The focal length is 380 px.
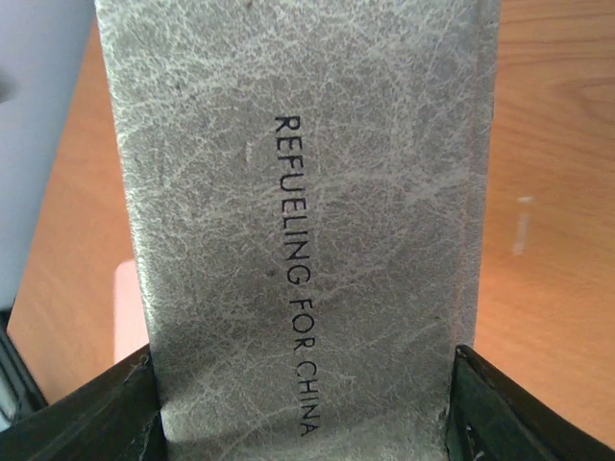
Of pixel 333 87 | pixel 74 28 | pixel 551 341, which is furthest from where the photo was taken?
pixel 74 28

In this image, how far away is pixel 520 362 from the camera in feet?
0.672

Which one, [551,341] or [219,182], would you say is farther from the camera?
[551,341]

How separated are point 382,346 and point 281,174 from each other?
0.137ft

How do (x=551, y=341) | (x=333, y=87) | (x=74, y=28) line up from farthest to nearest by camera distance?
(x=74, y=28), (x=551, y=341), (x=333, y=87)

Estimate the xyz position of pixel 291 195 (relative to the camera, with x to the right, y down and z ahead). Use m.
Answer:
(-0.003, -0.006, 0.069)

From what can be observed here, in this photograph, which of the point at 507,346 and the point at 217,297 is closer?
the point at 217,297

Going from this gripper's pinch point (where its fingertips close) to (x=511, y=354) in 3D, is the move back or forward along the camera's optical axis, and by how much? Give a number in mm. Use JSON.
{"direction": "forward", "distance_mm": 112}

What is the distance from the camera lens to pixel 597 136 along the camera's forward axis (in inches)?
7.69

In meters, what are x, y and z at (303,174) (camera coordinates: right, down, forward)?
(-0.001, -0.010, 0.069)

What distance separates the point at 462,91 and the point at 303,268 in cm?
4.4

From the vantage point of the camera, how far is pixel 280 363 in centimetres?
7.8

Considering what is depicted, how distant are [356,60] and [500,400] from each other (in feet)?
0.216

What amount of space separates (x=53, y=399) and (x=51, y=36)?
52.5 centimetres

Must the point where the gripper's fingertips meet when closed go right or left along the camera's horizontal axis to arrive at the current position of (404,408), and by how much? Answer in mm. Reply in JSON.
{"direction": "right", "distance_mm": 20}

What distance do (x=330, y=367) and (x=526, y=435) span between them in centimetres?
3.6

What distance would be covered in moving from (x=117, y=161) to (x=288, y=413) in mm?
464

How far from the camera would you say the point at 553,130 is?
0.207m

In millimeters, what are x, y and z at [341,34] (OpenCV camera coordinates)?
(6, -32, 62)

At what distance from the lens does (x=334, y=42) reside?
6.3 centimetres

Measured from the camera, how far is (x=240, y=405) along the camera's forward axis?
79mm

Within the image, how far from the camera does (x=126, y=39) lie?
61 millimetres

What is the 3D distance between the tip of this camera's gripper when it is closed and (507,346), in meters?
0.162

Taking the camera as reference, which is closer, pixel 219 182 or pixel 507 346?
pixel 219 182

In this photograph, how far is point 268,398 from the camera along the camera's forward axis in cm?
8.0

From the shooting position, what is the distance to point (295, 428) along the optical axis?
0.270 ft

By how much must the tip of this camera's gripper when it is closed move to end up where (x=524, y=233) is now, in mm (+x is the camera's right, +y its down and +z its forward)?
(121, -30, 114)
